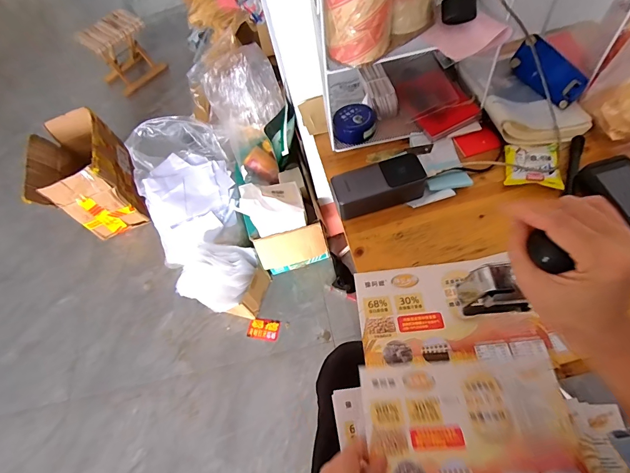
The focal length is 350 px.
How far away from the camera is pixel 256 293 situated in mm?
1028

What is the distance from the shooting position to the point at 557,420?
0.37 metres

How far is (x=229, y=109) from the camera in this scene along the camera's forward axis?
100.7 cm

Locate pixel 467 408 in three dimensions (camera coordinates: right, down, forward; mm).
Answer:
(164, 186, 389)

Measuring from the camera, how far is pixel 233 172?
39.45 inches

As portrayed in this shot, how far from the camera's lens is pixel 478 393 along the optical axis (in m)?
0.39

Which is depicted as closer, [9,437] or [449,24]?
[449,24]

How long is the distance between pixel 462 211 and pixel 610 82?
0.852 feet

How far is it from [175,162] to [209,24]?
2.501 feet

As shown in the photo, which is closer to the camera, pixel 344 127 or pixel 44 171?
pixel 344 127

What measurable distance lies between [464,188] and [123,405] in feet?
3.20

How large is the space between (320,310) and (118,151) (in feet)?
2.83

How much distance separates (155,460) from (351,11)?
3.409ft

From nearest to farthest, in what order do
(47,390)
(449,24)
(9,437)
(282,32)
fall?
1. (449,24)
2. (282,32)
3. (47,390)
4. (9,437)

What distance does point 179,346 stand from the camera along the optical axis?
98.8 centimetres

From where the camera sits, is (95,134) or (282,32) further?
(95,134)

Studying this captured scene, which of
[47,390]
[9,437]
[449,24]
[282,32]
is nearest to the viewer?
[449,24]

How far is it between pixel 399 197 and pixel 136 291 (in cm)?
97.7

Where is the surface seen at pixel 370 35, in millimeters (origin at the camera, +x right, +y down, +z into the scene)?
(67, -244, 430)

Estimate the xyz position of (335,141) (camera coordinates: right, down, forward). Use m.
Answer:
(0.035, -0.165, 0.609)

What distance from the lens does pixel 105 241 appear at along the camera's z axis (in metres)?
1.18

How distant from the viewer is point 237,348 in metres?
0.97

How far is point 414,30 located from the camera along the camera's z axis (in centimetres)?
46.9
